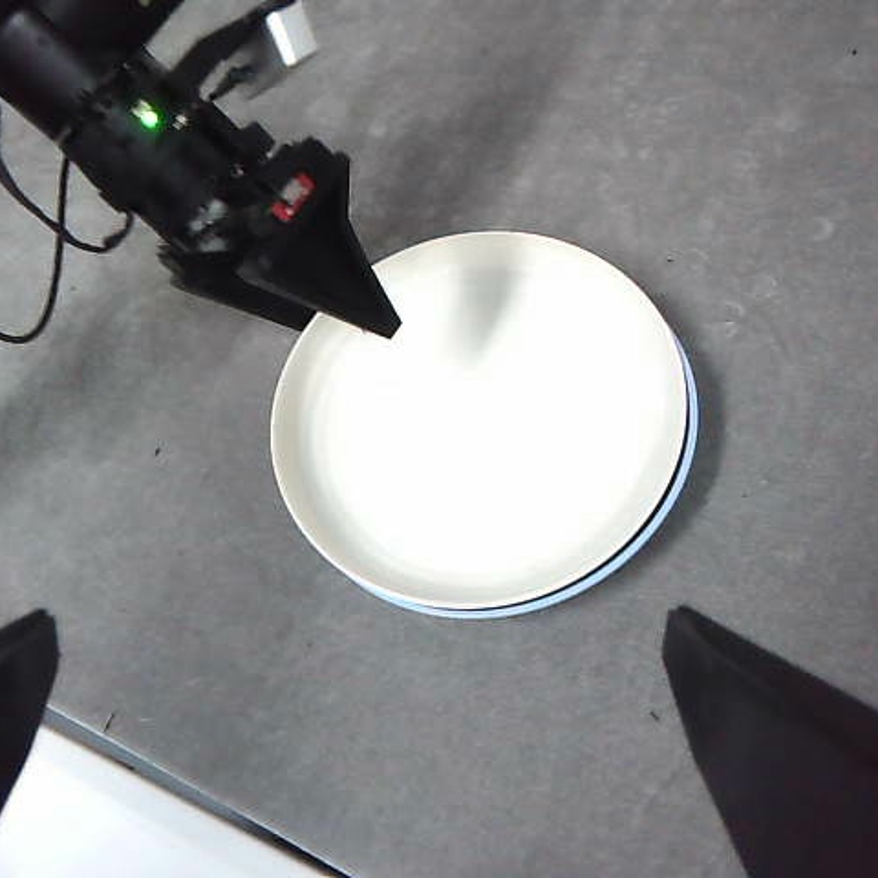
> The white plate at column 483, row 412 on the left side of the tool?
no
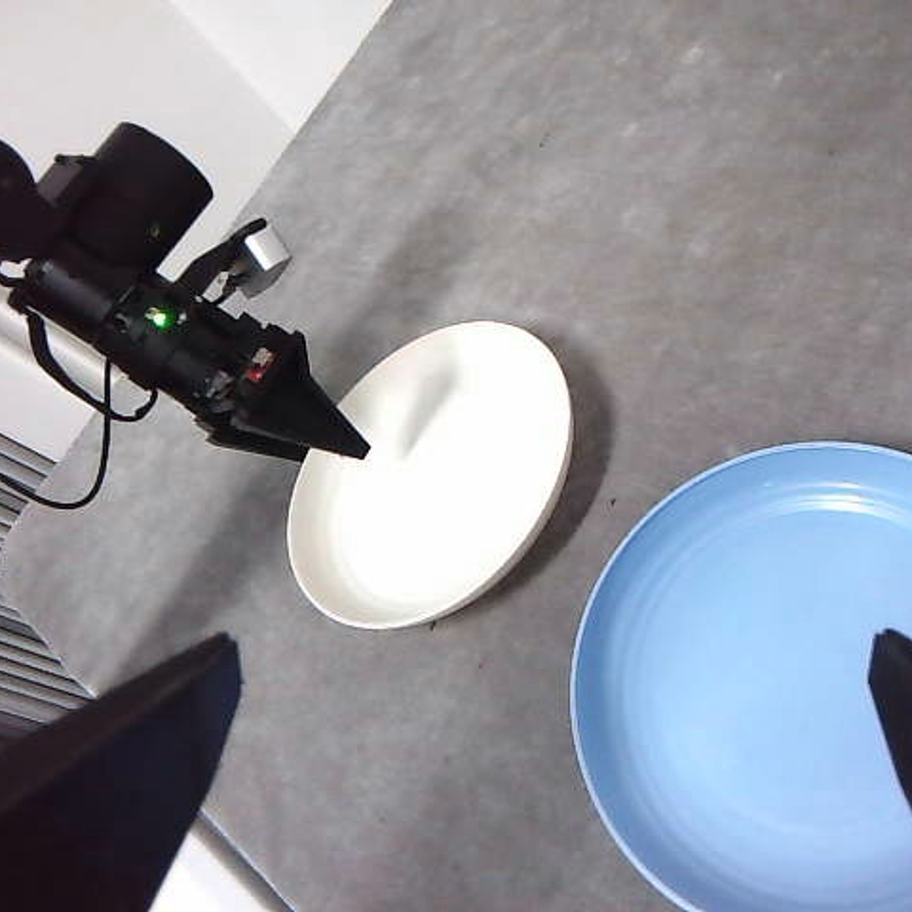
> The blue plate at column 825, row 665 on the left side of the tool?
no
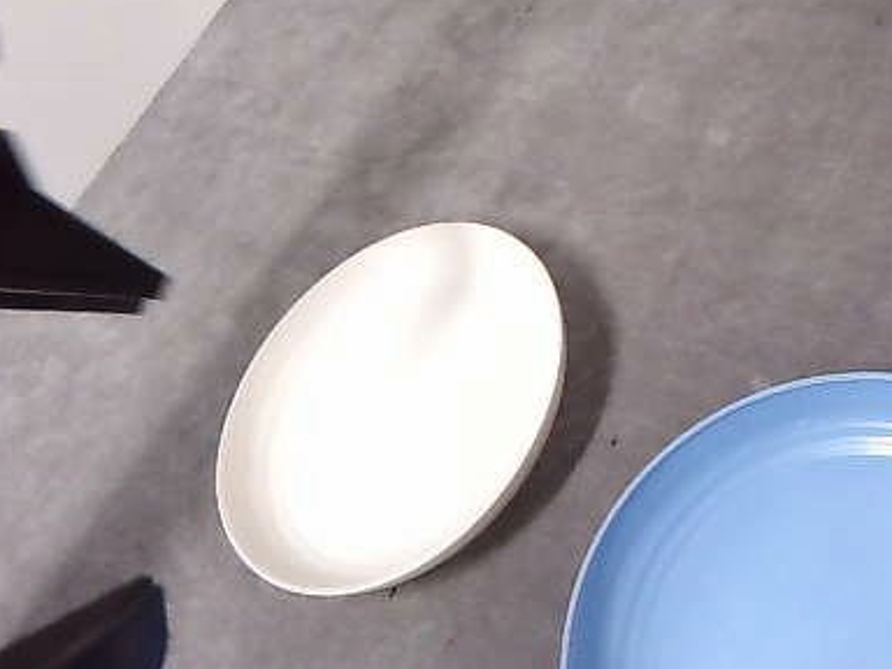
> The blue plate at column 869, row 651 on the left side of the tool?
no
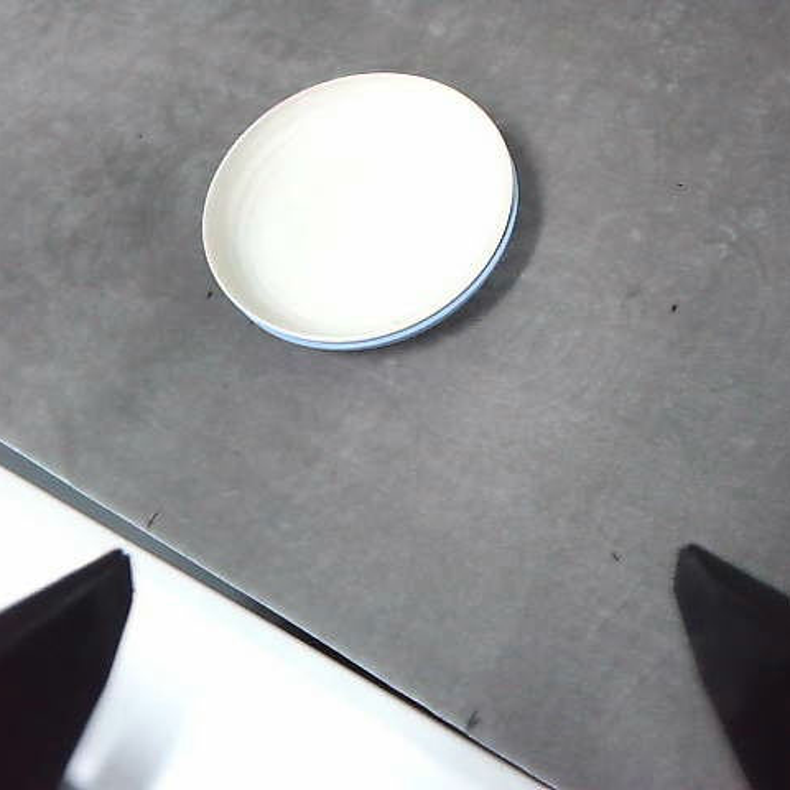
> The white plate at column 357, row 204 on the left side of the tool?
yes
